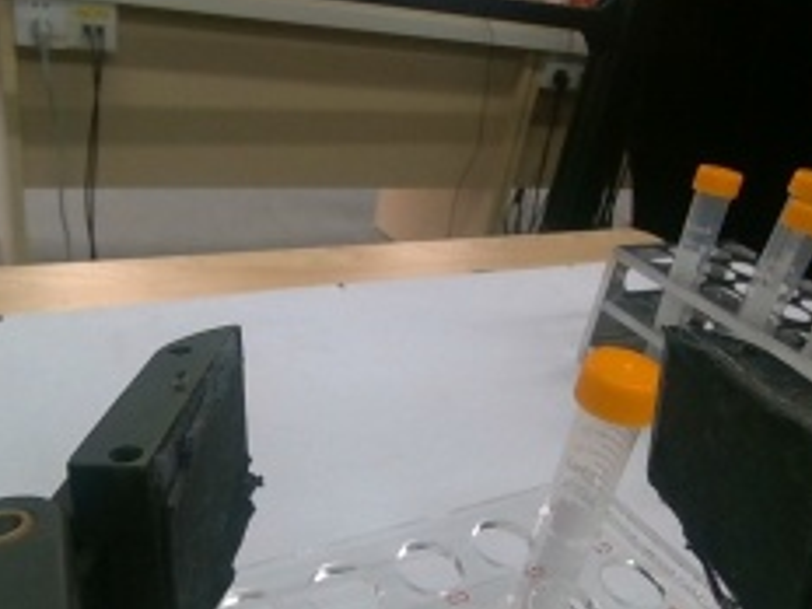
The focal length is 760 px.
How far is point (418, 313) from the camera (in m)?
0.471
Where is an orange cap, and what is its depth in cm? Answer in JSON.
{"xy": [617, 372], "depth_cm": 18.4}
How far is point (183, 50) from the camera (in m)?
1.460
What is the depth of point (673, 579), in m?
0.197
